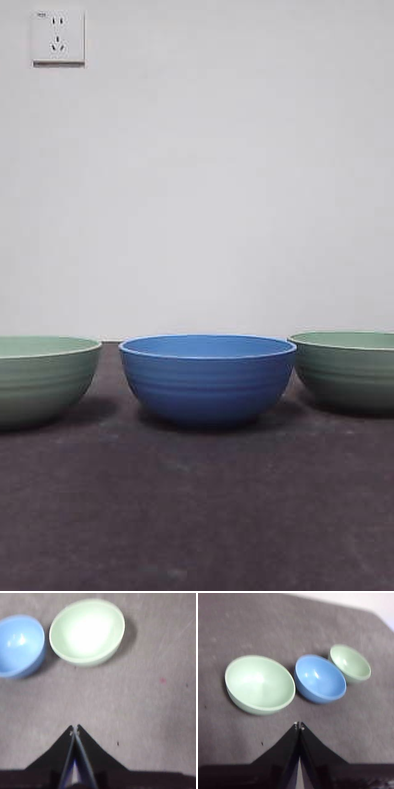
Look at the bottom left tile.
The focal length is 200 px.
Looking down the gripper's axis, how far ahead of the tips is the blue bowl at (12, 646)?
0.335 m.
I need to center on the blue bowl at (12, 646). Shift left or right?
Left.
